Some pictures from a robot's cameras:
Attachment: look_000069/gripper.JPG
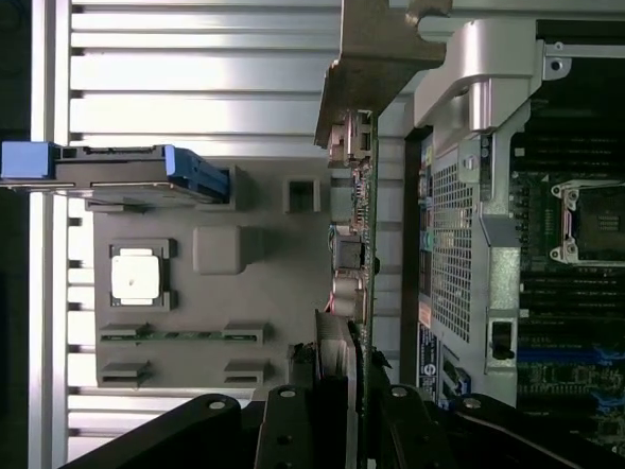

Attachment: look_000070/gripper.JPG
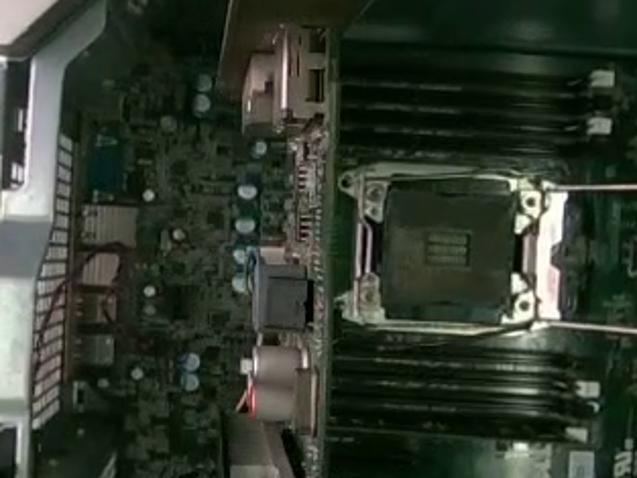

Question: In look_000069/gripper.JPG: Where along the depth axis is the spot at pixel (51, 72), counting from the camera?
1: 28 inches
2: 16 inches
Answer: 2

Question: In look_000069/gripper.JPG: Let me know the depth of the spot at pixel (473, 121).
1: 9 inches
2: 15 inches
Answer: 1

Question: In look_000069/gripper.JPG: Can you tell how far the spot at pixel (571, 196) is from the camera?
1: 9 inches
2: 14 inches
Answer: 2

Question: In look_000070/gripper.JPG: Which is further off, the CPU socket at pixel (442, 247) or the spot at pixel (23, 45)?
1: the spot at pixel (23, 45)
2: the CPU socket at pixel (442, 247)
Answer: 2

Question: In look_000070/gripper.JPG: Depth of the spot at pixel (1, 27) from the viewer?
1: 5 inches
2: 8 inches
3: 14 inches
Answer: 2

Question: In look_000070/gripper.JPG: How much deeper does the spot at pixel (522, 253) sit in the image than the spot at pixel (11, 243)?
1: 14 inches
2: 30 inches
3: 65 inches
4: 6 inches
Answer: 4

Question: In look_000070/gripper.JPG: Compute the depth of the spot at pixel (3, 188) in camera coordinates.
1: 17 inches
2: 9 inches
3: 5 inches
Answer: 2

